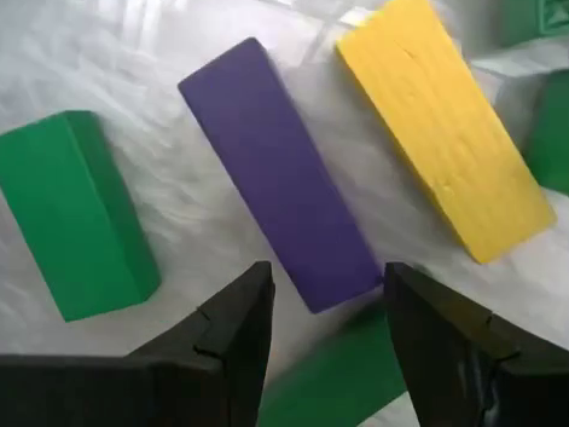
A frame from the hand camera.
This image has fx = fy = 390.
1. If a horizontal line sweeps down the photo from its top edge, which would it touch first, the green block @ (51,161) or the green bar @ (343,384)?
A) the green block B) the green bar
A
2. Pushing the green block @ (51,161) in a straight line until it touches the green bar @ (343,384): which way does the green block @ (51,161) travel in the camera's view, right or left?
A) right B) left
A
